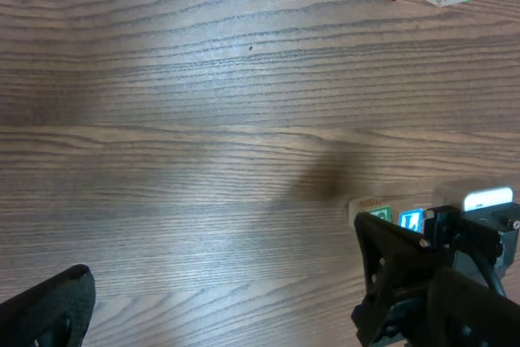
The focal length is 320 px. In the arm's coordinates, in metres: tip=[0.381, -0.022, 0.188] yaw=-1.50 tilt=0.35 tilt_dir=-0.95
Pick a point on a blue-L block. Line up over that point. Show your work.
Blue-L block: at (411, 218)
Spot straight below the gripper: (187, 149)
Gap right in the image ~ 0.222 m
Gap up in the image ~ -0.078 m
Image right, in the arm's axes = (cos(yaw), sin(yaw)) = (cos(-1.50), sin(-1.50)) = (0.071, -0.997)
Image up, in the arm's axes = (-sin(yaw), cos(yaw)) = (0.997, 0.071)
Move = gap right * image right + gap up * image up = 0.222 * (0.071, -0.997) + (-0.078) * (0.997, 0.071) = (-0.062, -0.227) m
Target = tip + move = (0.381, -0.022) + (-0.062, -0.227) = (0.319, -0.249) m
Length of the move = sqrt((-0.062)**2 + (-0.227)**2) = 0.235 m
Lined up already (within 0.02 m)? 0.235 >= 0.02, so no
